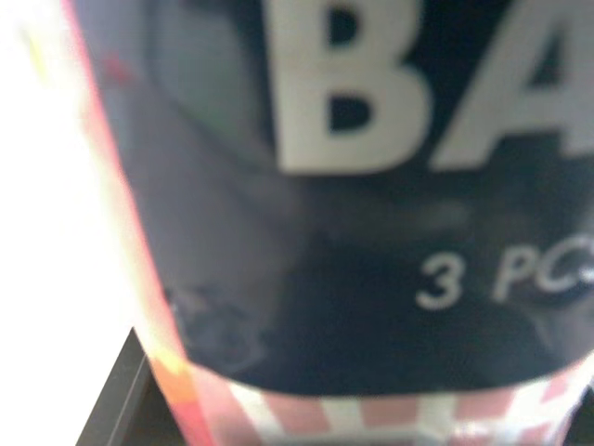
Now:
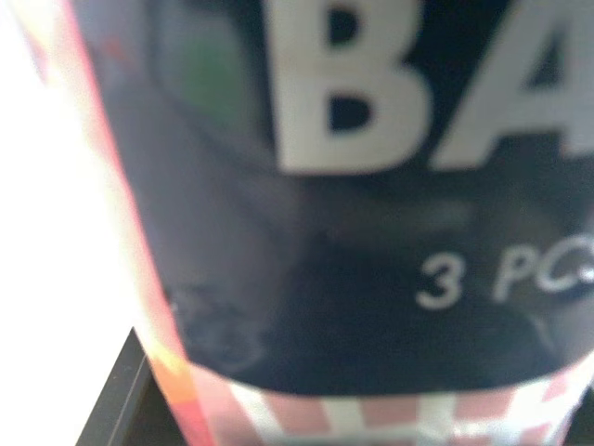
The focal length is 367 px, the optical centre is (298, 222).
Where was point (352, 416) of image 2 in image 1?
moved
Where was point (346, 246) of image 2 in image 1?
moved
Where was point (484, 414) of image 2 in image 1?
moved
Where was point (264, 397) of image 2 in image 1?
moved
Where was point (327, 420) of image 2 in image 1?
moved
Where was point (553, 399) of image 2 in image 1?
on the gripper
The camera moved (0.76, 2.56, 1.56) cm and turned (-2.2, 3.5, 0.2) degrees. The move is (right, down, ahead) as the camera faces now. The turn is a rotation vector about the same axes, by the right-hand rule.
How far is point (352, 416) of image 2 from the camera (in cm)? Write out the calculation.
In image 1: it moved, so can't triangulate
Depth ≈ 7.1 cm
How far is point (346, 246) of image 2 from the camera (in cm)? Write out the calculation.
In image 1: it moved, so can't triangulate
Depth ≈ 5.4 cm
